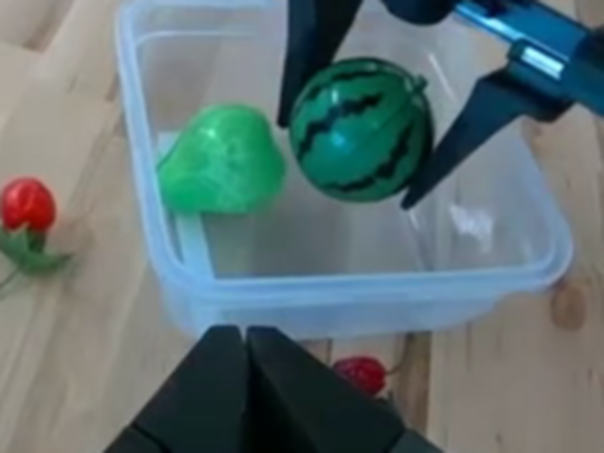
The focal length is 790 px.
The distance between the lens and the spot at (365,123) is 31.8 centimeters.
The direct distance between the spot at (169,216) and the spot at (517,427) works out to 17.6 centimeters.
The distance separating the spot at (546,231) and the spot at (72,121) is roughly 22.7 centimeters.
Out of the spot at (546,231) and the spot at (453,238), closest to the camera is the spot at (546,231).
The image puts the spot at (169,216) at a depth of 36.3 centimeters.
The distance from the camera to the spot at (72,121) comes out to 39.0 centimeters.
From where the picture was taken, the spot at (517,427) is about 34.9 centimeters away.
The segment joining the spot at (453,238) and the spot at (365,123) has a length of 9.4 centimeters.
